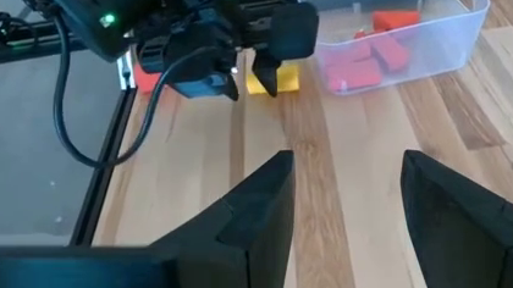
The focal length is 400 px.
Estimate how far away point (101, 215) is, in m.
0.382
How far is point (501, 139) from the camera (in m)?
0.390
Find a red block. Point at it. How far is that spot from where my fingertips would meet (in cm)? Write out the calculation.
Where the fingertips would meet: at (349, 168), depth ≈ 10.9 cm
Red block: at (357, 75), depth ≈ 43.6 cm
Forward = object depth − fingertip depth = 43.6 − 10.9 = 32.7 cm
Right of the fingertips ≈ 4.0 cm
Down from the fingertips ≈ -4.7 cm
Straight-line distance = √(forward² + right² + down²) = √(32.7² + 4.0² + (-4.7)²) = 33.3 cm
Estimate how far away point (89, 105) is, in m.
0.501
